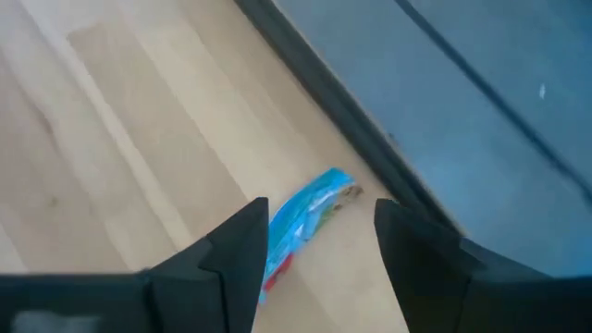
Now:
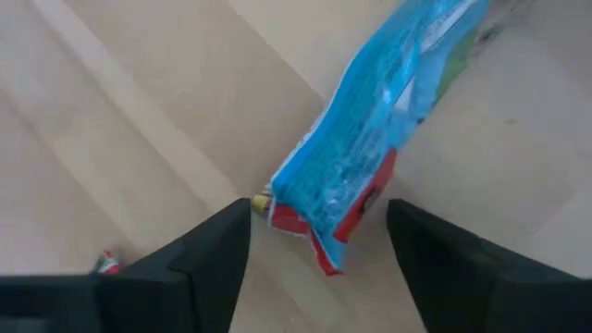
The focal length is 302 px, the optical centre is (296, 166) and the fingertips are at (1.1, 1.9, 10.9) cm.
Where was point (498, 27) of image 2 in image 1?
[340, 205]
